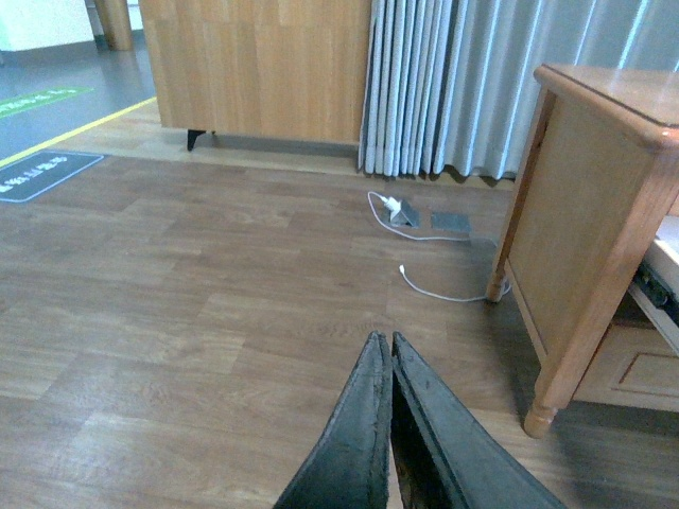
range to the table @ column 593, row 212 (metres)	0.547
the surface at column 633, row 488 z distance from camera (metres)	0.641
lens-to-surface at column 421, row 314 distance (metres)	0.994
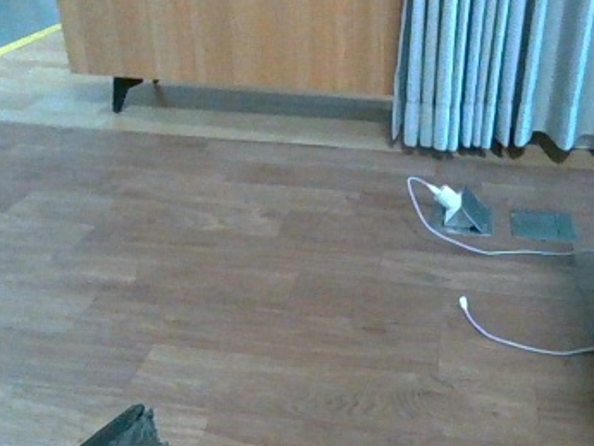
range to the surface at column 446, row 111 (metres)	1.610
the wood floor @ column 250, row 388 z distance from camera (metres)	0.941
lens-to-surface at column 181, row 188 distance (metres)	1.507
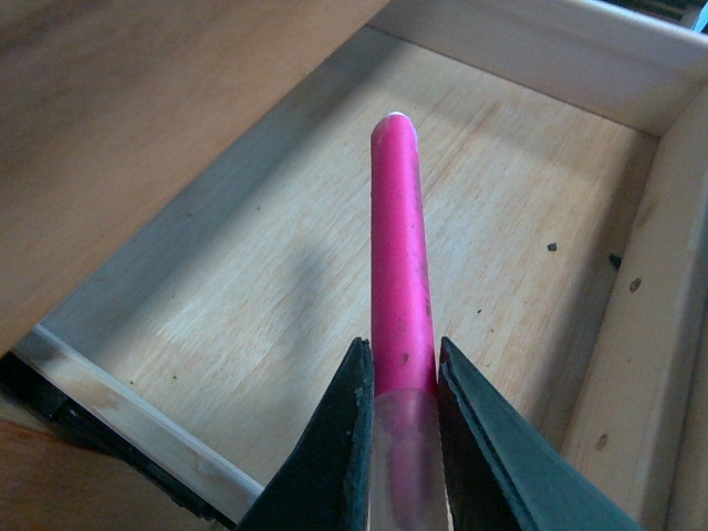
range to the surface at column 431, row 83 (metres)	0.352
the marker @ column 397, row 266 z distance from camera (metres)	0.111
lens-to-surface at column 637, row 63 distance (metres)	0.302
